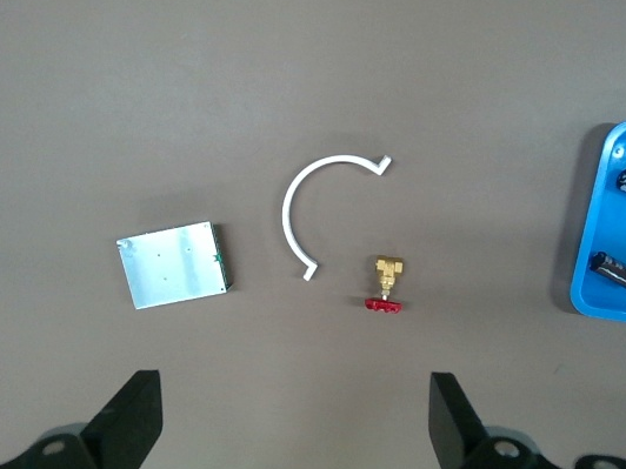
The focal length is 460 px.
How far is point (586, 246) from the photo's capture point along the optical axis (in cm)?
58.4

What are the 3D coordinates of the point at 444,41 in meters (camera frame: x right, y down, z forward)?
(0.172, -0.252, 0.584)

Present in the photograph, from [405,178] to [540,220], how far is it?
196 mm

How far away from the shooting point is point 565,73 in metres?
0.584

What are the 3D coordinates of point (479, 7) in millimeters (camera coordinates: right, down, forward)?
(216, -294, 575)

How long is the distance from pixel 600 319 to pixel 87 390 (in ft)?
2.475

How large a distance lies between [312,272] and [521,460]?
20.69 inches

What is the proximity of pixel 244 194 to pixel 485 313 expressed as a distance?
1.239ft

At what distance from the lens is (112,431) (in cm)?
11.9

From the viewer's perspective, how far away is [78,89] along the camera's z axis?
616 mm

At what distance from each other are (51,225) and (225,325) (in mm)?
283

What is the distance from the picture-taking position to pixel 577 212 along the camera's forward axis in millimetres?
612

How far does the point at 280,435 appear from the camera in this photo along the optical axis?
687 mm

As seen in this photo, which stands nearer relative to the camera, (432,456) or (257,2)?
(257,2)

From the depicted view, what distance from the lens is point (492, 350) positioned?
650mm

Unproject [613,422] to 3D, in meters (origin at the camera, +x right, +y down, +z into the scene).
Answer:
(0.442, 0.277, 0.660)

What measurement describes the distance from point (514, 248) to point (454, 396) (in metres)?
0.549

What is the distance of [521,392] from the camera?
2.161 feet

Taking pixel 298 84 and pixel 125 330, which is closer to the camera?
pixel 298 84

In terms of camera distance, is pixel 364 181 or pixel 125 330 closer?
pixel 364 181

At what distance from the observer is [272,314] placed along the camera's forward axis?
2.152 feet
